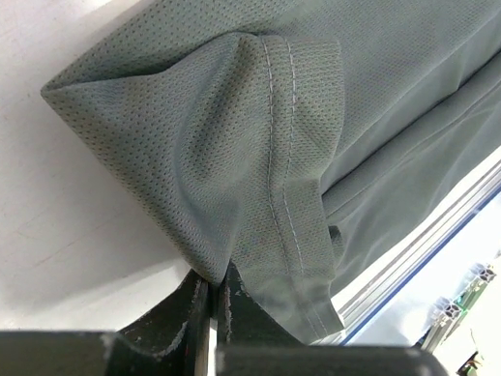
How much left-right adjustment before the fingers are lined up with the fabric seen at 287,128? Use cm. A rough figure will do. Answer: 2 centimeters to the right
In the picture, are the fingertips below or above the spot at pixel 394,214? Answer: below
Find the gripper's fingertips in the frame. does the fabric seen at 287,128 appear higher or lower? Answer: higher
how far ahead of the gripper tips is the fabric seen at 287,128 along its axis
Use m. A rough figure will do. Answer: 0.02 meters
